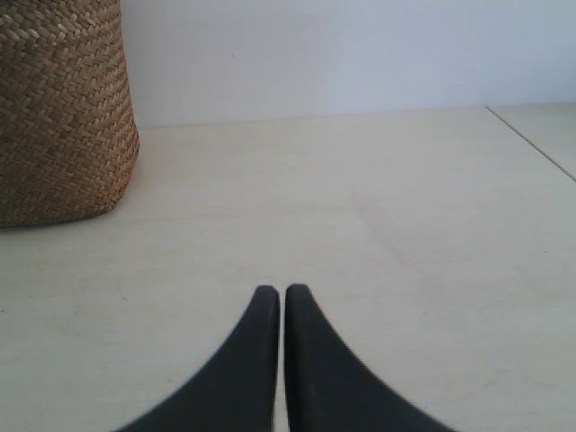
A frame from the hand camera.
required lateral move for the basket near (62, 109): Left.
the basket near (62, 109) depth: 0.410 m.
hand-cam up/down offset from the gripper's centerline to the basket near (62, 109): 0.004 m up.
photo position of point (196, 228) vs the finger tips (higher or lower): Higher.
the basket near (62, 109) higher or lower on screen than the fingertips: Higher.
